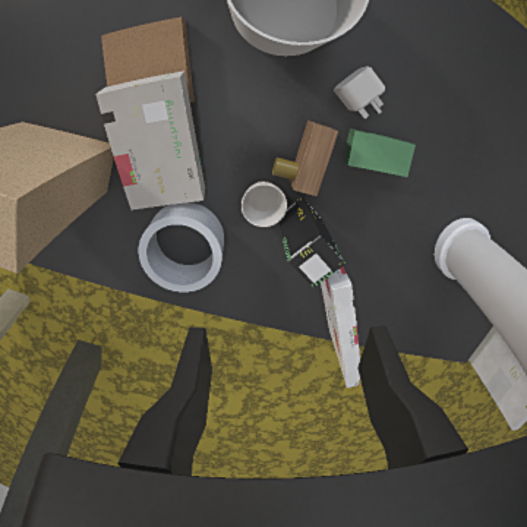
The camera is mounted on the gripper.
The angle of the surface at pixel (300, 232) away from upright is 0 deg.
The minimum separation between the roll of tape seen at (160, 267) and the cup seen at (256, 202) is 3.6 cm.
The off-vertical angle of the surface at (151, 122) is 76 deg.
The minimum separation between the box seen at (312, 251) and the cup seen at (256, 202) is 0.6 cm.
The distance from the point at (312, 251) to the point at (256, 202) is 11.9 cm.
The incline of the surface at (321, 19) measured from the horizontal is 0 deg.
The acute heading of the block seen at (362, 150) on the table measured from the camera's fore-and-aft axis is 78 deg.
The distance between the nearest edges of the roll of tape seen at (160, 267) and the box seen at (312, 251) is 6.8 cm.
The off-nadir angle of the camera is 29 deg.
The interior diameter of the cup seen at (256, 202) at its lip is 4.6 cm.
